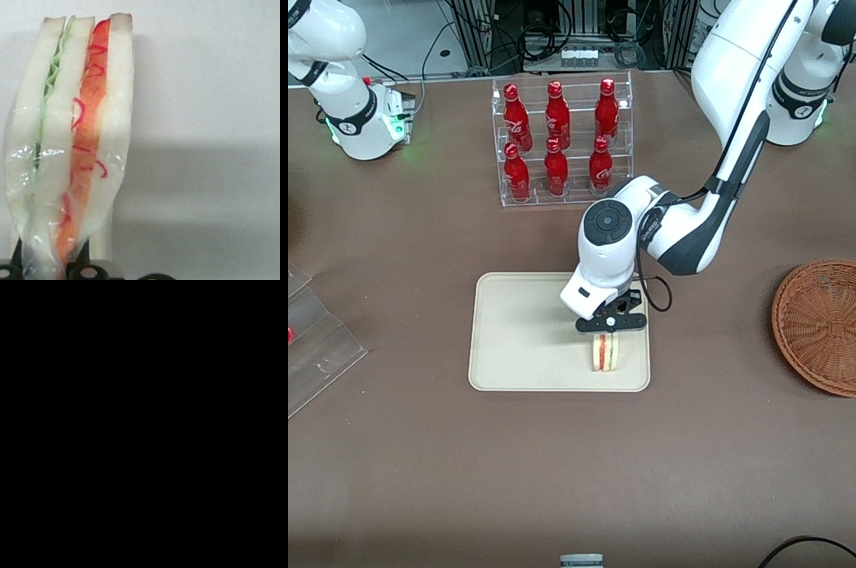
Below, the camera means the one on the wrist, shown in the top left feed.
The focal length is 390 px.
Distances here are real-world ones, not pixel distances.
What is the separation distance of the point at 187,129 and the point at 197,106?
15mm

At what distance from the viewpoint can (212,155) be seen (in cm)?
24.1

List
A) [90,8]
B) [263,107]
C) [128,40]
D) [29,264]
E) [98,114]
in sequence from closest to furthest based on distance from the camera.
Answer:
[29,264]
[98,114]
[128,40]
[90,8]
[263,107]

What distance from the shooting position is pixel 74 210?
0.132m

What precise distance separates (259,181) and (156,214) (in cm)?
6.6

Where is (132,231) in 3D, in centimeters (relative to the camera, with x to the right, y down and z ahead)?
(-0.5, 5.6, 24.1)

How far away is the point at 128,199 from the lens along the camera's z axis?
0.238 metres

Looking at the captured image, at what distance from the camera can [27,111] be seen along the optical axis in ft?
0.471

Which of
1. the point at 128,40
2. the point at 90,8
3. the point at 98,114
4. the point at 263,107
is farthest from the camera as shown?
the point at 263,107

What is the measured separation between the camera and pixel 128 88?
0.157m

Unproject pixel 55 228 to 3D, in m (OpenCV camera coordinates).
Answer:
(-0.028, 0.030, 0.127)

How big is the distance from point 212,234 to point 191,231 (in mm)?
13

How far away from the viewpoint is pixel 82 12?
218 mm

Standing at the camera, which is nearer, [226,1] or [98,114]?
[98,114]

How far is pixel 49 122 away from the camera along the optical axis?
0.467 feet

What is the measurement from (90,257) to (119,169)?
36 mm

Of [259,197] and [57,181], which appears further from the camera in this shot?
[259,197]

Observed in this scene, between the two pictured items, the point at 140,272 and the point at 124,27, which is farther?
the point at 140,272

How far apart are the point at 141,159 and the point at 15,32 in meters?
0.106

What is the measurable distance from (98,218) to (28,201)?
25 mm

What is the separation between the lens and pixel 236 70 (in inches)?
9.30

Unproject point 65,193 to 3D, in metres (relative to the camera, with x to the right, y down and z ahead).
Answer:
(-0.026, 0.019, 0.133)

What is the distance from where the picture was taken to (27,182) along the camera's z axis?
0.437 ft
